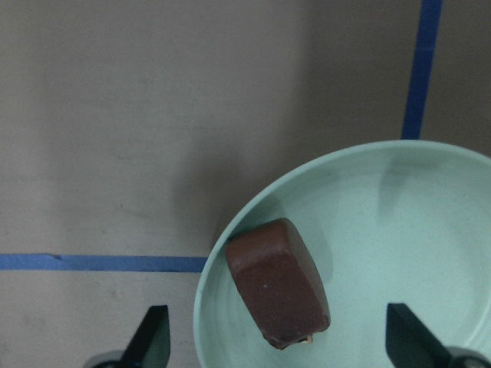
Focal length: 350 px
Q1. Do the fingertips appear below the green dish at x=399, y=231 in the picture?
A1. Yes.

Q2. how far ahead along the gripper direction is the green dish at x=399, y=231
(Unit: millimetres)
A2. 40 mm.

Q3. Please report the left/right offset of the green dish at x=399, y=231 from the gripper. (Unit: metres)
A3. Roughly 0.072 m right for the green dish at x=399, y=231.

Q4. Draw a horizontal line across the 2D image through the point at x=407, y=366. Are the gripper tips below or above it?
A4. In the 2D image, the gripper tips are above the point at x=407, y=366.

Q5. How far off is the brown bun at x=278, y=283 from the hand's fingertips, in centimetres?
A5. I estimate 1.4 cm.

